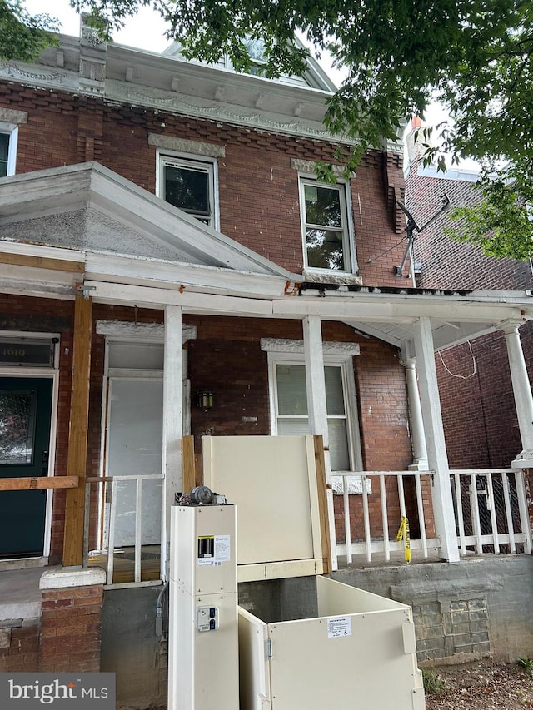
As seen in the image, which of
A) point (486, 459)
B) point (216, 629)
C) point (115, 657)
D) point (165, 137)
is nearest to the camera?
point (216, 629)

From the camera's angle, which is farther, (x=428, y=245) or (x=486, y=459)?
(x=428, y=245)

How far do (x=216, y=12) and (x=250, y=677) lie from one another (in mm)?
6212

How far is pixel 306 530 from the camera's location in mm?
5070

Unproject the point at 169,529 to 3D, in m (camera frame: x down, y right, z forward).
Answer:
(1.64, -0.91, 4.95)

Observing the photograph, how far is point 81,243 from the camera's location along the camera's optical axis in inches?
191

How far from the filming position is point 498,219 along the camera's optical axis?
8.80 meters

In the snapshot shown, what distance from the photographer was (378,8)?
5.14 metres

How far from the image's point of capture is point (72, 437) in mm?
4703

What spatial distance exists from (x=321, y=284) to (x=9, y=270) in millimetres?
3069

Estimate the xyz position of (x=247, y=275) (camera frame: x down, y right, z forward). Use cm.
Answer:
(-80, -19, 530)

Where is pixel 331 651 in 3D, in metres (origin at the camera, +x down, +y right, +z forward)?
(1.94, 0.42, 3.45)

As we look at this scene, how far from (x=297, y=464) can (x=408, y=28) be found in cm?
449

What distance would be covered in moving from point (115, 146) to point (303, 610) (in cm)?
645

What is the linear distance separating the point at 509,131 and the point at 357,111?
1.75 metres

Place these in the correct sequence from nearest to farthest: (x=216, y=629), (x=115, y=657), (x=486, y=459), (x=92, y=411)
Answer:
(x=216, y=629) → (x=115, y=657) → (x=92, y=411) → (x=486, y=459)

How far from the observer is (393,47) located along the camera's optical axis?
17.7ft

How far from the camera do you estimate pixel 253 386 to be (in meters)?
7.39

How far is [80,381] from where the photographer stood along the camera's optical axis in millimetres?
4812

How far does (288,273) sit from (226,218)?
280 centimetres

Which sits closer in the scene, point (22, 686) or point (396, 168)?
point (22, 686)

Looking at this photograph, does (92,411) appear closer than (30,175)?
No

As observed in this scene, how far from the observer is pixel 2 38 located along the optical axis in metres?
6.30
